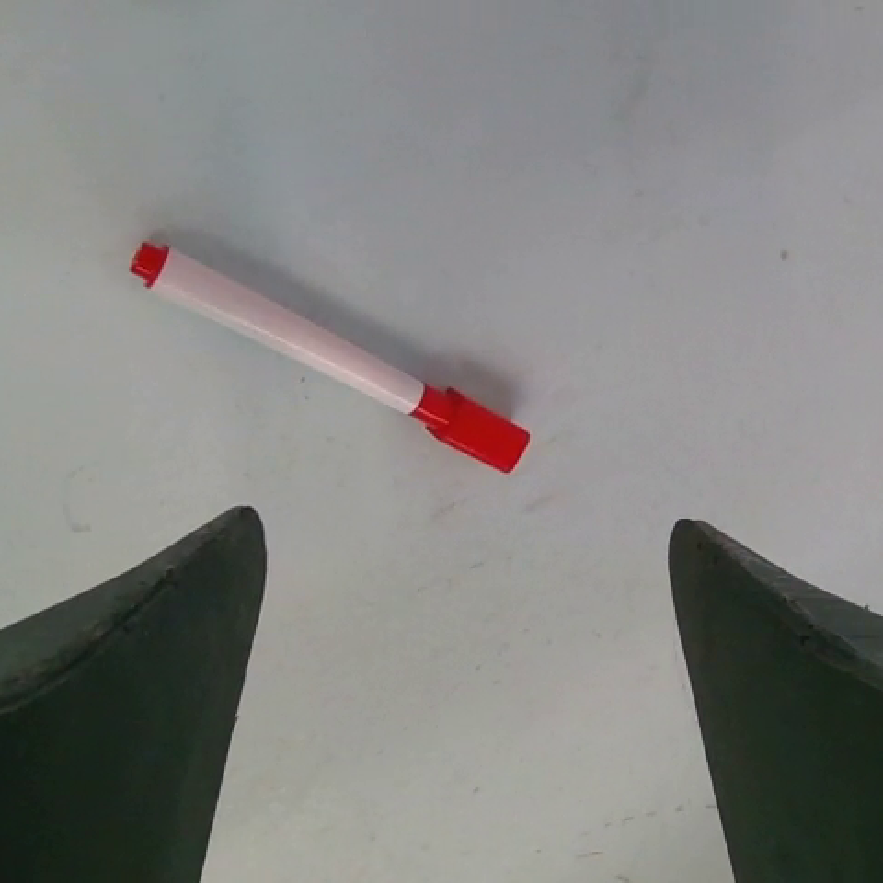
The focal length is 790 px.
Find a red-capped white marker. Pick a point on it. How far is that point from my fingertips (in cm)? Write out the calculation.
Where the fingertips would meet: at (462, 539), depth ≈ 14.9 cm
Red-capped white marker: at (188, 284), depth ≈ 16.7 cm
Forward = object depth - fingertip depth = 16.7 - 14.9 = 1.8 cm
Right of the fingertips ≈ -5.8 cm
Down from the fingertips ≈ -5.2 cm
Total distance = √(forward² + right² + down²) = √(1.8² + (-5.8)² + (-5.2)²) = 8.0 cm
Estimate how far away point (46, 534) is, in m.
0.180
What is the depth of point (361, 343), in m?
0.195
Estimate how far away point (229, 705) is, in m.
0.129
